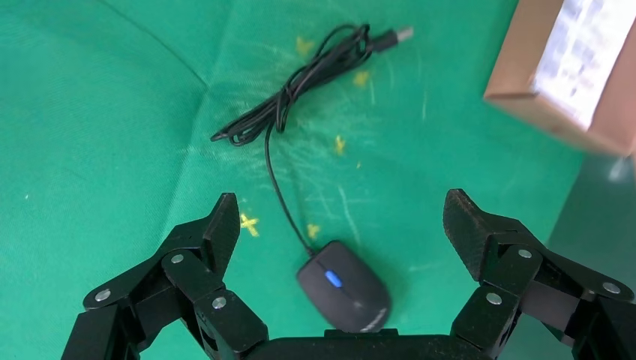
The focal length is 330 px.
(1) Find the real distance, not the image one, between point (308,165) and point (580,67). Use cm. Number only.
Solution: 28.7
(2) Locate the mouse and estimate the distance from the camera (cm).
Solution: (345,286), 29.4 cm
